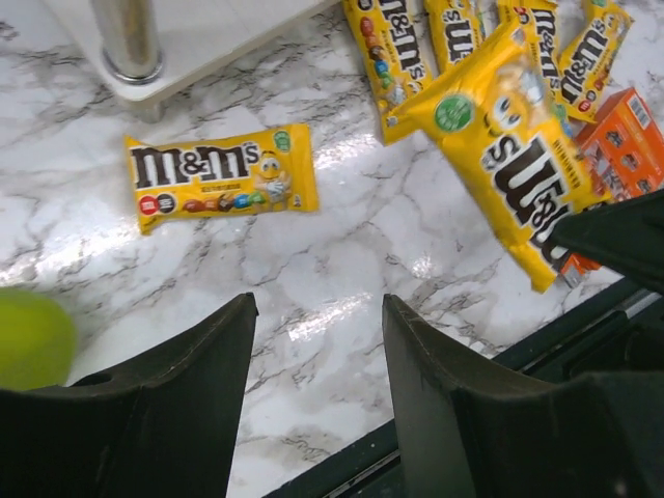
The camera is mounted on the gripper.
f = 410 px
How far am I from the orange pack at pixel x=628, y=135, measured at the fingertips in m? Tell me briefly. Answer: The gap is 0.43 m.
Advance the TCP 0.03 m along its approach direction: would it remain short of the yellow packet at pixel x=508, y=145? Write 1 for yes and 0 for no. Answer: 1
How far past the fingertips, in the pointing direction, is the metal shelf leg at pixel x=130, y=42 in m? Tell me briefly. Answer: About 0.11 m.
